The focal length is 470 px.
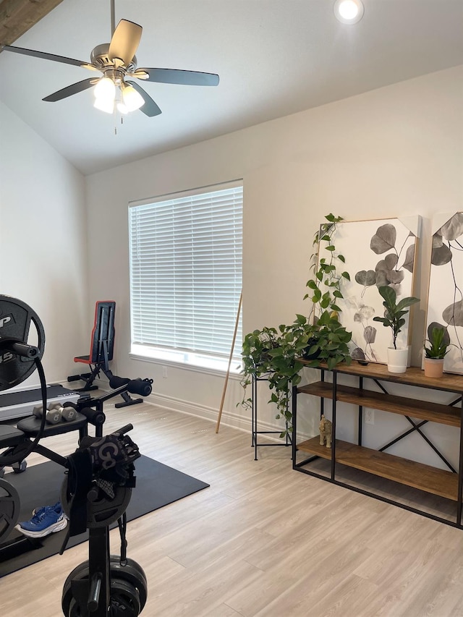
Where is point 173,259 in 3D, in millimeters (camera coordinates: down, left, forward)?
(-507, 600, 4859)

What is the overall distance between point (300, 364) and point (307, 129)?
177cm

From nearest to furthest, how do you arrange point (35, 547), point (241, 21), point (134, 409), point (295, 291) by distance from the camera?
point (35, 547) < point (241, 21) < point (295, 291) < point (134, 409)

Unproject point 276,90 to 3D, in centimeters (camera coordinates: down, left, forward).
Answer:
(-159, -33, 345)

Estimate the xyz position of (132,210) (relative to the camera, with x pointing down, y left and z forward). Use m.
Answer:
(-1.10, 1.12, 5.30)

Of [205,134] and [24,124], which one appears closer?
[205,134]

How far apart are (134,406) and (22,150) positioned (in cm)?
306

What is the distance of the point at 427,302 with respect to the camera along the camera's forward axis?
2.90 meters

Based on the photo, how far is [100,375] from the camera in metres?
5.76

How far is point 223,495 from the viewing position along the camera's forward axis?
291 centimetres

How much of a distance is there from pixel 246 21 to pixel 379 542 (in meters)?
3.09

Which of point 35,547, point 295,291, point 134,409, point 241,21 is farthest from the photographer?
point 134,409

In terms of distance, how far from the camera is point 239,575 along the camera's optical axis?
6.98 feet

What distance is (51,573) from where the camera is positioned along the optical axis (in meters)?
2.17

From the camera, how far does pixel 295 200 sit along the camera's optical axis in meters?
3.67

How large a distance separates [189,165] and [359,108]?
71.0 inches

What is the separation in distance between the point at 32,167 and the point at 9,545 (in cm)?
420

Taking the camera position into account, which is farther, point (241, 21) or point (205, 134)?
point (205, 134)

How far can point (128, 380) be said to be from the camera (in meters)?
1.42

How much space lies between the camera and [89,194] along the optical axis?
581 cm

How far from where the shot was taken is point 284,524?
255 centimetres

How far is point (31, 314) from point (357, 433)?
8.68 feet

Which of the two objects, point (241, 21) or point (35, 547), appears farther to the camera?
point (241, 21)
